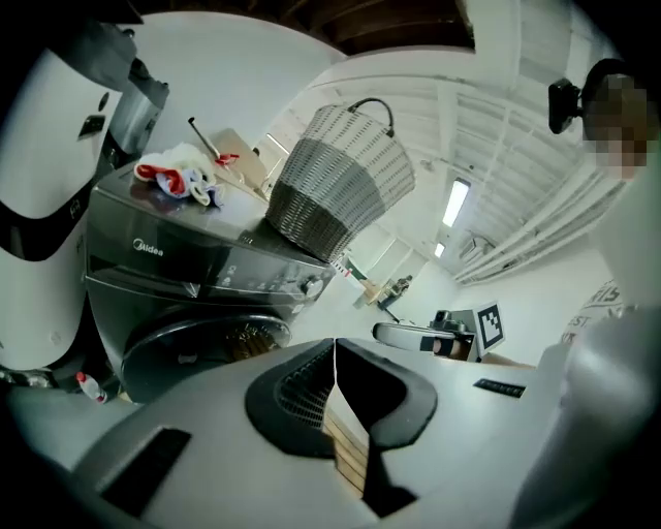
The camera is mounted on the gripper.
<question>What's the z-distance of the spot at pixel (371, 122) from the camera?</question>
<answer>Somewhere near 0.313 metres.</answer>
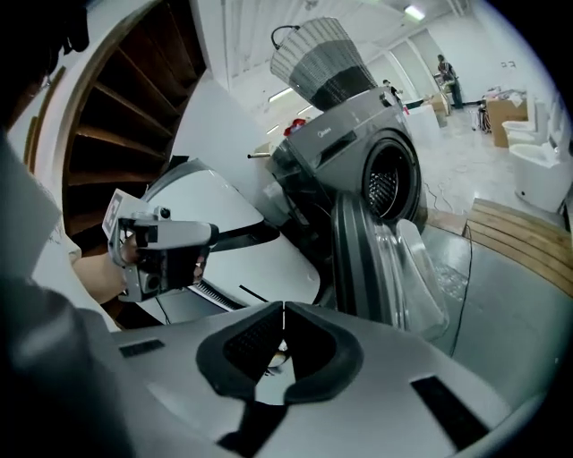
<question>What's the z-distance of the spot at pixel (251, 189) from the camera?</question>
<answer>Somewhere near 1.540 metres.</answer>
